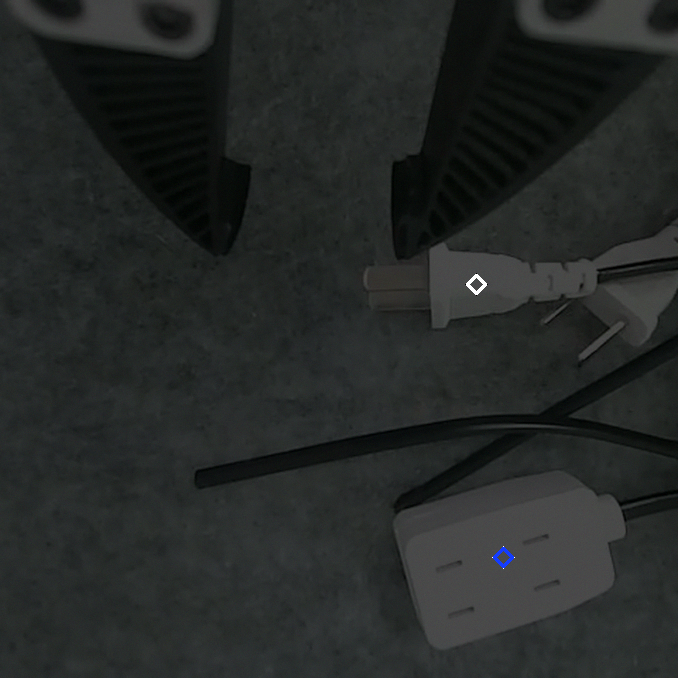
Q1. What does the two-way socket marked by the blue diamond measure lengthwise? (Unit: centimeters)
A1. 5.8 cm

